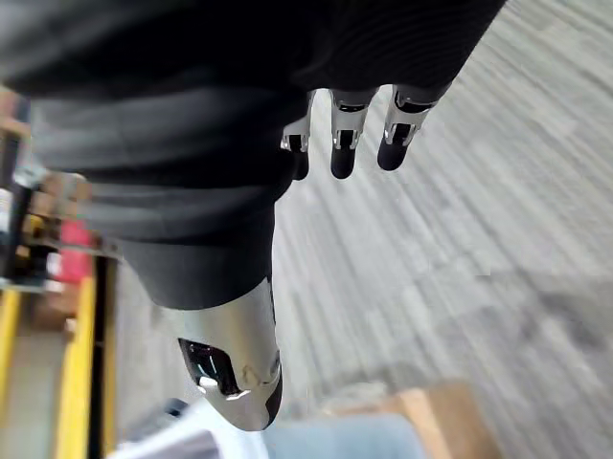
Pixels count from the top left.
(1) Please report the distance between the lens and point (496, 29). I need it in mm. Tell me briefly.
Solution: I'd say 669 mm.
(2) Looking at this photo, what's the depth of point (546, 308) in mm? Tell me briefly.
Solution: Point (546, 308) sits about 501 mm away.
(3) For my depth test, please say which of point (344, 131) and point (352, 398) is the farther object. Tell me briefly.
Solution: It's point (352, 398).
(4) Is the gap between the camera and point (546, 77) smaller than 300 mm? Return a boolean.
Solution: False
(5) Point (546, 308) to point (352, 398), how far in mm? Tell me briefly.
Solution: Best guess: 489 mm.
(6) What's the range from the camera to point (349, 318) in mm? Tell me briefly.
Solution: Looks like 818 mm.
(7) Kindly provide the distance between point (496, 29) and point (349, 318). I need it in mm. Tell me briefly.
Solution: That's roughly 798 mm.
(8) distance camera point (327, 387)
I need it in mm. Tell me briefly.
Solution: Close to 830 mm.
